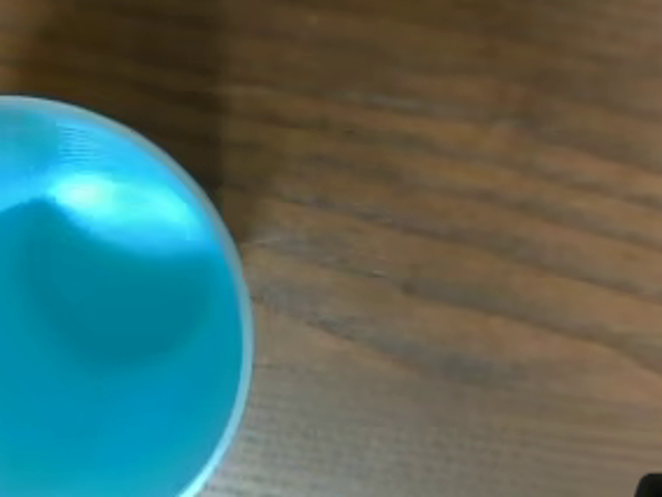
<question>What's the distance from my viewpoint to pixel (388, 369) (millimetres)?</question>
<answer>211 millimetres</answer>
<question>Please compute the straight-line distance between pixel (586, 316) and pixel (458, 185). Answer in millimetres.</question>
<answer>50 millimetres</answer>
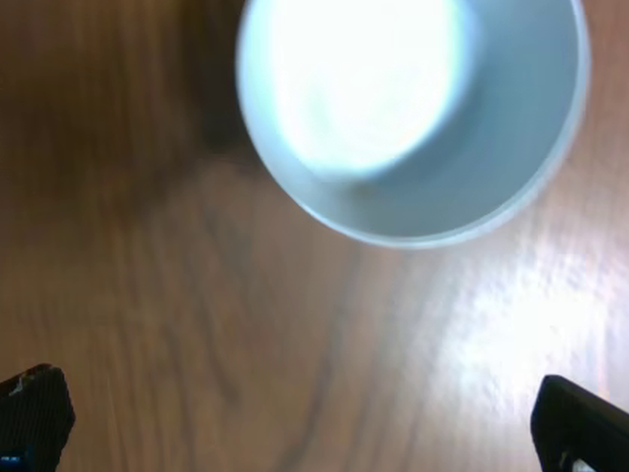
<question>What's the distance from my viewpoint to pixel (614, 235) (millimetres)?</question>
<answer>229 millimetres</answer>
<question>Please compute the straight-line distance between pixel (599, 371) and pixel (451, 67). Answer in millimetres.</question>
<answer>162 millimetres</answer>
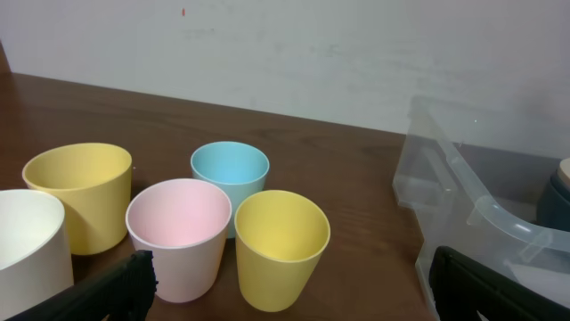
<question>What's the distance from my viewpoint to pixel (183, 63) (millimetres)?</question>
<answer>560 millimetres</answer>
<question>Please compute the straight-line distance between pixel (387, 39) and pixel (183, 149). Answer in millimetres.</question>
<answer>405 millimetres</answer>
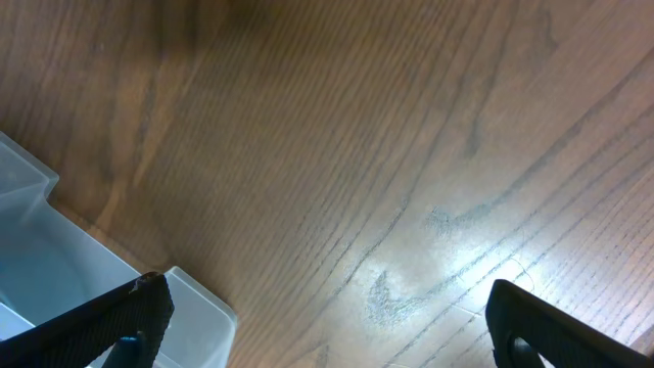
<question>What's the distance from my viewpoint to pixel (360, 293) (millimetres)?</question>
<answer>242 millimetres</answer>
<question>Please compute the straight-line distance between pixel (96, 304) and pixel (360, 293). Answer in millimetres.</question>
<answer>195 millimetres</answer>
